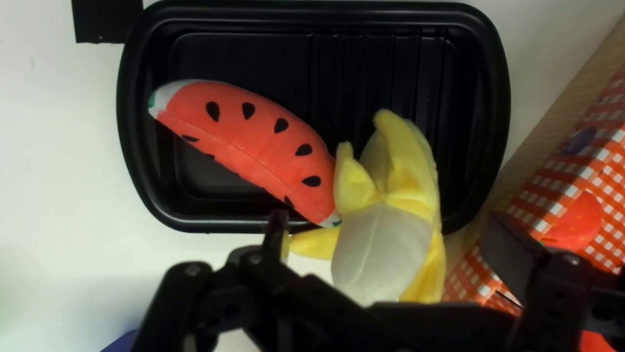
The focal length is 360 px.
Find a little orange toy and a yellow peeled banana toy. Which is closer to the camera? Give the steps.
Little orange toy: at (233, 123), depth ≈ 21.5 cm
Yellow peeled banana toy: at (383, 248), depth ≈ 18.4 cm
Comparison: 18.4 < 21.5
Closer to the camera: yellow peeled banana toy
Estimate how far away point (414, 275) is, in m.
0.188
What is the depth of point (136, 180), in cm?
24.7
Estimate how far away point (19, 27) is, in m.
0.254
